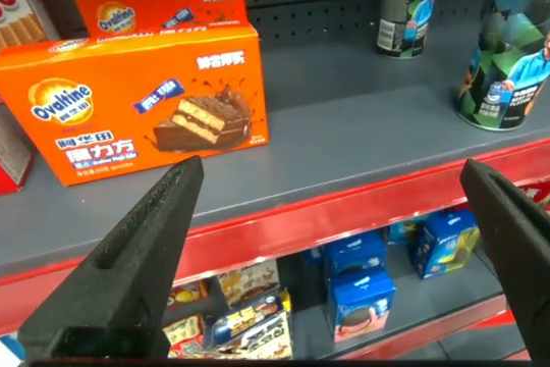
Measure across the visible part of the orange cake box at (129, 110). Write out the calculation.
True span ≈ 10.3 cm
Edges: (120, 37), (138, 170)
Span in the image = √((138 − 120)² + (170 − 37)²) = 134 px
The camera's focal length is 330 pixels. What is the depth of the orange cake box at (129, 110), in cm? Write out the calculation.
Distance = focal length × true span ÷ span in the image = 330 × 10.3 ÷ 134 = 25.4 cm
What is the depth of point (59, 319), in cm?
6.2
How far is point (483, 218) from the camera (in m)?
0.107
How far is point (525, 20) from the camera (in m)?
0.260
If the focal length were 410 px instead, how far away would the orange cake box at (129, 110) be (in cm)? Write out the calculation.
Distance = focal length × true span ÷ span in the image = 410 × 10.3 ÷ 134 = 31.5 cm
